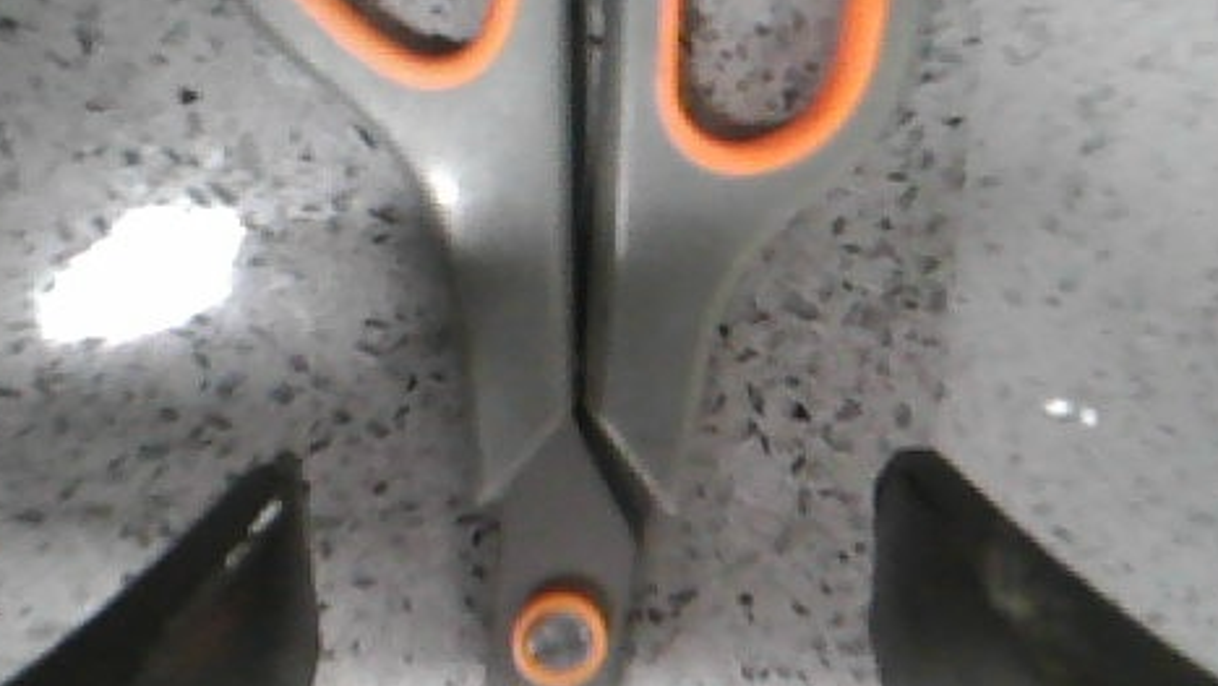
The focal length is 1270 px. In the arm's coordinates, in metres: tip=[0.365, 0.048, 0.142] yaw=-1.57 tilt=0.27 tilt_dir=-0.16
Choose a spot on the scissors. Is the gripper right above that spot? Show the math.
Scissors: at (582, 400)
Going straight down, the gripper lands at: (592, 472)
Gap right in the picture ≈ -0.001 m
Gap up in the picture ≈ 0.008 m
Picture right, in the arm's axes = (cos(yaw), sin(yaw)) = (cos(-1.57), sin(-1.57)) = (0.001, -1.000)
Picture up, in the arm's axes = (-sin(yaw), cos(yaw)) = (1.000, 0.001)
Move = gap right × picture right + gap up × picture up = -0.001 × (0.001, -1.000) + 0.008 × (1.000, 0.001) = (0.008, 0.001) m
Target = tip + move = (0.365, 0.048) + (0.008, 0.001) = (0.373, 0.049) m
Distance to move = √(0.008² + 0.001²) = 0.008 m
Lined up (within 0.02 m)? 0.008 < 0.02, so yes
